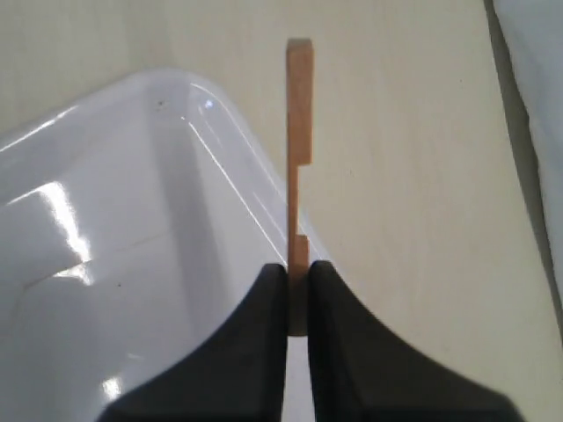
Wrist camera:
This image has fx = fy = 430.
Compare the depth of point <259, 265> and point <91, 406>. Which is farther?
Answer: It's point <259, 265>.
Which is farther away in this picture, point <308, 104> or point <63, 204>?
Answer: Looks like point <63, 204>.
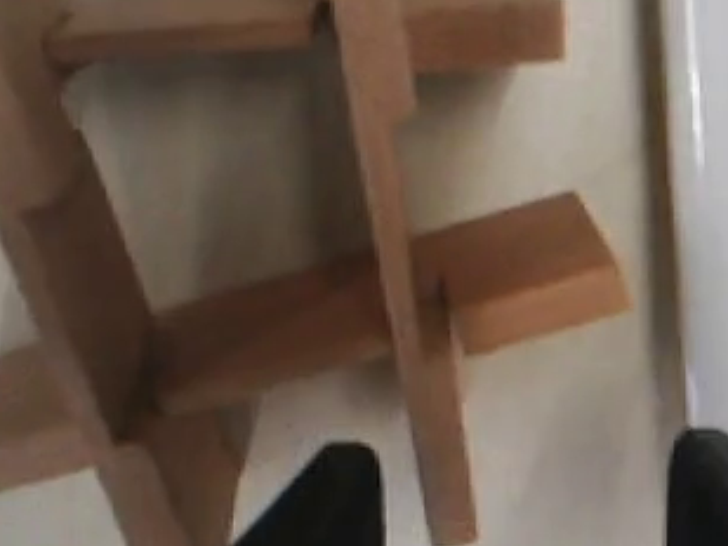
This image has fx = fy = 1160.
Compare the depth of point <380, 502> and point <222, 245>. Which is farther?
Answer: It's point <222, 245>.
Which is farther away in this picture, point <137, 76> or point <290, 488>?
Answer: Looks like point <137, 76>.
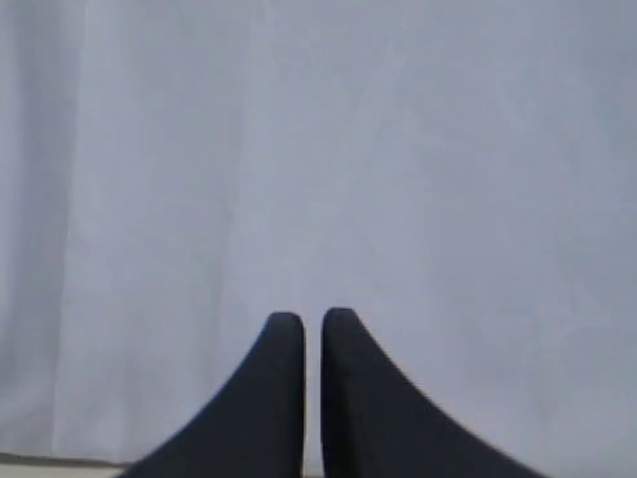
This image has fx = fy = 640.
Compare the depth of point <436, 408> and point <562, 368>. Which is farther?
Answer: It's point <562, 368>.
